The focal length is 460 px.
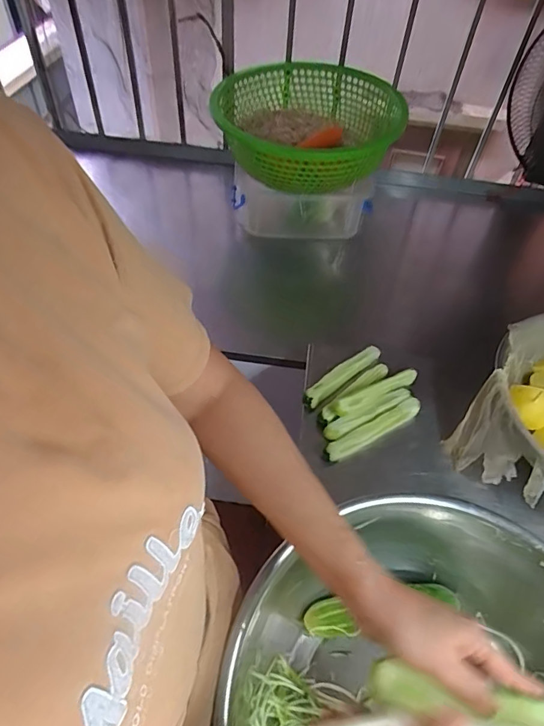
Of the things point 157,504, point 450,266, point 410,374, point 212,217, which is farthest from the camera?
point 212,217

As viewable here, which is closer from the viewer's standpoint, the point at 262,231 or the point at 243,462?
the point at 243,462

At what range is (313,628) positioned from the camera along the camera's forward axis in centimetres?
51.8

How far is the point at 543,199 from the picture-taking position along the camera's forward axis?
3.899ft

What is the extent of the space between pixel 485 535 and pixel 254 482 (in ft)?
0.920

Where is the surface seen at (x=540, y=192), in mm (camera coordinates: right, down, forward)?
(694, -439, 1180)

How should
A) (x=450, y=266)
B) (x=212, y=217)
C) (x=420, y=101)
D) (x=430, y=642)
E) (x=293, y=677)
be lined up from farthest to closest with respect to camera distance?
(x=420, y=101) > (x=212, y=217) > (x=450, y=266) > (x=293, y=677) > (x=430, y=642)

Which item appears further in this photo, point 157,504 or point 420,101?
point 420,101

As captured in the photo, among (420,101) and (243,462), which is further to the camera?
(420,101)

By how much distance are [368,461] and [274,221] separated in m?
0.629

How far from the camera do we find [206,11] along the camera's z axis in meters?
1.047

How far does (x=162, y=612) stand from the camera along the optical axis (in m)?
0.246

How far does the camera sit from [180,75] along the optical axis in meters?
1.199

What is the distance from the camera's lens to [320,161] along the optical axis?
88.3 cm

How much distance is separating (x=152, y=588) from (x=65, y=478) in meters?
0.080

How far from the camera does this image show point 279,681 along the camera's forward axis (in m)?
0.495

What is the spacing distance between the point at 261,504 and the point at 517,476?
1.417 ft

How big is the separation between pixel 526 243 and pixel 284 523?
126.5 cm

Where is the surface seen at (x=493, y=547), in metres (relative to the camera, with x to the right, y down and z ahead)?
(0.238, 0.198, 0.490)

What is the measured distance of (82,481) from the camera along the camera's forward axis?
19.9cm

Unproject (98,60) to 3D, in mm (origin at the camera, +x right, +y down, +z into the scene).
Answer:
(-456, -793, 1198)

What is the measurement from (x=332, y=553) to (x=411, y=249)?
0.872 metres

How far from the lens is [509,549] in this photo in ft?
1.586
